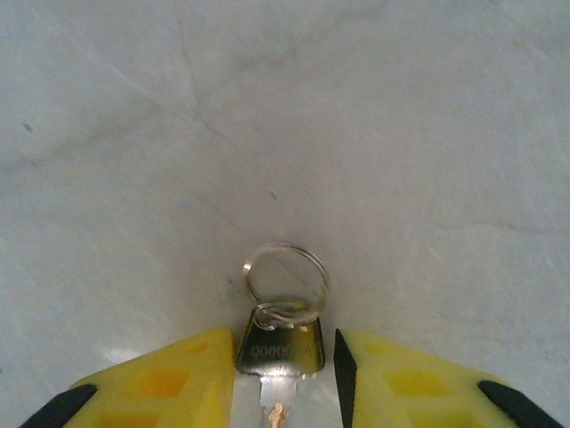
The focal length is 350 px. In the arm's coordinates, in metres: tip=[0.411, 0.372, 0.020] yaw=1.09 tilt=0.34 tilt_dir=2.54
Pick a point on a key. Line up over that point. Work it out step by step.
Key: at (280, 352)
Spot straight below the gripper: (286, 347)
Offset right in the picture ≈ -0.001 m
Offset up in the picture ≈ 0.002 m
Picture right, in the arm's axes = (cos(yaw), sin(yaw)) = (cos(1.09), sin(1.09)) = (0.462, 0.887)
Picture up, in the arm's axes = (-sin(yaw), cos(yaw)) = (-0.887, 0.462)
Move = offset right × picture right + offset up × picture up = -0.001 × (0.462, 0.887) + 0.002 × (-0.887, 0.462) = (-0.002, 0.000) m
Target = tip + move = (0.411, 0.372) + (-0.002, 0.000) = (0.409, 0.372) m
Distance to move = √((-0.002)² + 0.000²) = 0.002 m
Lined up before the move (within 0.02 m)? 0.002 < 0.02, so yes
